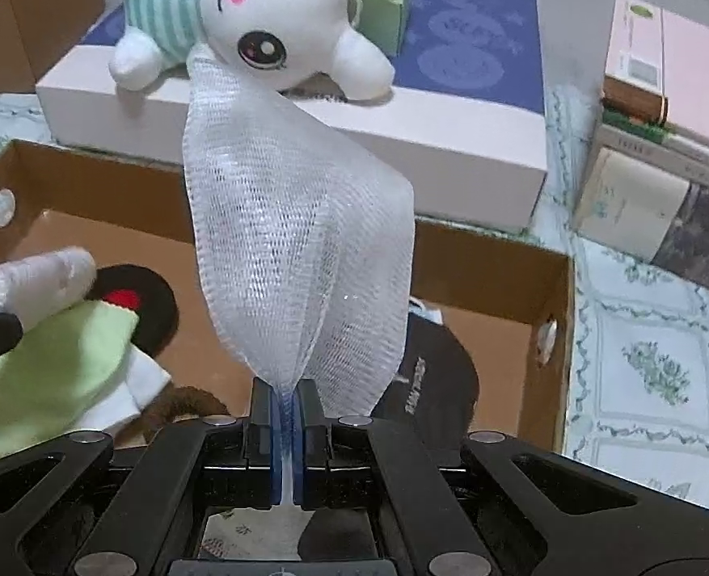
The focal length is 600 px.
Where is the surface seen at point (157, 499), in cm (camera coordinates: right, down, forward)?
(-2.4, 2.7, 7.0)

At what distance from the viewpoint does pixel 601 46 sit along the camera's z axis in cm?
54.9

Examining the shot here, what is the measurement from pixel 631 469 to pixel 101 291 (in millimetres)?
311

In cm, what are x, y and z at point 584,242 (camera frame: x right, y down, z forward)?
(15.8, -2.9, 39.1)

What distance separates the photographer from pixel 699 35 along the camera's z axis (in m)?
0.383

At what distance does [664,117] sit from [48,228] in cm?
39.6

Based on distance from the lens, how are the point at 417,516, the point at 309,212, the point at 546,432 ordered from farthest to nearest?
1. the point at 546,432
2. the point at 309,212
3. the point at 417,516

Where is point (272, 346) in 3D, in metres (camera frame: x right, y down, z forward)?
(-0.018, 0.013, 0.131)

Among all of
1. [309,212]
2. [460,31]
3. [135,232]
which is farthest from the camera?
[460,31]

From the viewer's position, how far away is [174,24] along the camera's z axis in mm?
343

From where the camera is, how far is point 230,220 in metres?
0.132

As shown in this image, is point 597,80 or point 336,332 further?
point 597,80

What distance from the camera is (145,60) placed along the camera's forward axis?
35.3cm

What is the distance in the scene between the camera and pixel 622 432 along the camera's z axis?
30.3 centimetres

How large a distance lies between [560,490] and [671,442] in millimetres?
275

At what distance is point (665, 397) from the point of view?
316 millimetres

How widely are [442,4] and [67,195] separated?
13.27 inches

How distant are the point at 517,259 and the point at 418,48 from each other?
0.199 metres

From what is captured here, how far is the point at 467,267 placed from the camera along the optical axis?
0.317 m

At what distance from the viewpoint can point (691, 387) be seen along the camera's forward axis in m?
0.322

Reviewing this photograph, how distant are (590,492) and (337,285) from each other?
8.0 centimetres

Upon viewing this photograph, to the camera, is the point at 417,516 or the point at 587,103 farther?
the point at 587,103

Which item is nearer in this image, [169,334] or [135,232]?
[169,334]
